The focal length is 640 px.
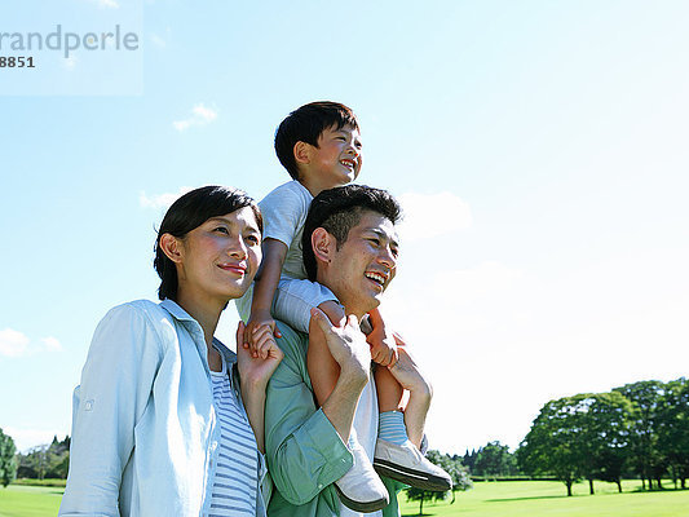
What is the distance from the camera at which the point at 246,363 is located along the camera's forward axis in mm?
3290

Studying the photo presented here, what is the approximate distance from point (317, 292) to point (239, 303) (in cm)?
91

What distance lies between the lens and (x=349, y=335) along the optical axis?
3.37 metres

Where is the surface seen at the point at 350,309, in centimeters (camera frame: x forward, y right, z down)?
(383, 4, 30)

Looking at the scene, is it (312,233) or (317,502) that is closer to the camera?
(317,502)

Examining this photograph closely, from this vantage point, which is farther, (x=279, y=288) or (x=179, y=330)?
(x=279, y=288)

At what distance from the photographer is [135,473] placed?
2513 millimetres

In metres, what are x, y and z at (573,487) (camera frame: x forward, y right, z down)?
(72.79, 25.75, 25.84)

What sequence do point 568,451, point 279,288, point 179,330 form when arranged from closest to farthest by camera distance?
point 179,330 → point 279,288 → point 568,451

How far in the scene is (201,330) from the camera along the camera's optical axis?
3.07 meters

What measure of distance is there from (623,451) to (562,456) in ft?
19.8

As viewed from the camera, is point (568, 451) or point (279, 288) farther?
point (568, 451)

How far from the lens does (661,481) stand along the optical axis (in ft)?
217

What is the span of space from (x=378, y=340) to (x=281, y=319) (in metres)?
0.65

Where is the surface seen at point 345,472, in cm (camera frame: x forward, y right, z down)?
(315, 1, 105)

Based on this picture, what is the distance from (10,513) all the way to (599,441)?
56481 millimetres

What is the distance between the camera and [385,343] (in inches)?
157

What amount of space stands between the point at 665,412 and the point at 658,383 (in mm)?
3991

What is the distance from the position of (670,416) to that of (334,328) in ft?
233

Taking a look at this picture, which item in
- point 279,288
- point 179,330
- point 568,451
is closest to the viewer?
point 179,330

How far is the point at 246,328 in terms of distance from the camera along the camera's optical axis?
3.44 m

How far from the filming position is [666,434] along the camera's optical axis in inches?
2498

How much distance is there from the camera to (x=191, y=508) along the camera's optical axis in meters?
2.51
